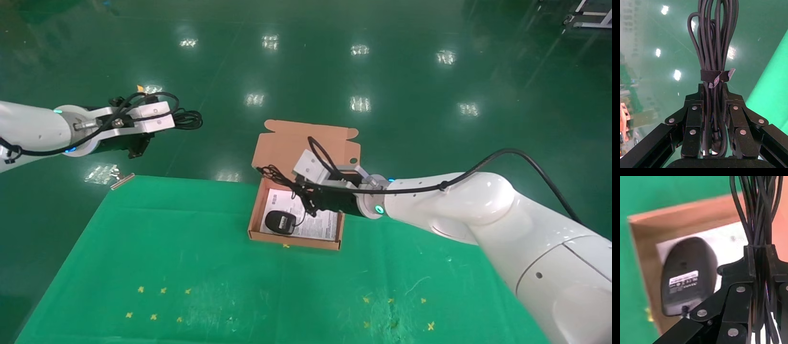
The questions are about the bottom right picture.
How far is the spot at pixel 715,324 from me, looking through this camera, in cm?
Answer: Roughly 10.2 centimetres.
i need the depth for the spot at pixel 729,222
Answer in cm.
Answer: 37.8 centimetres or so.
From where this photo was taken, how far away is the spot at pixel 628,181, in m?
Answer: Maybe 0.391 metres.
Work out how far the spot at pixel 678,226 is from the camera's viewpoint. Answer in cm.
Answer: About 36.0 centimetres from the camera.
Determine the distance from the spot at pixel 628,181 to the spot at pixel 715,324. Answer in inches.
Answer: 13.2 inches
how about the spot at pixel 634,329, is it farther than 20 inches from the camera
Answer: nope
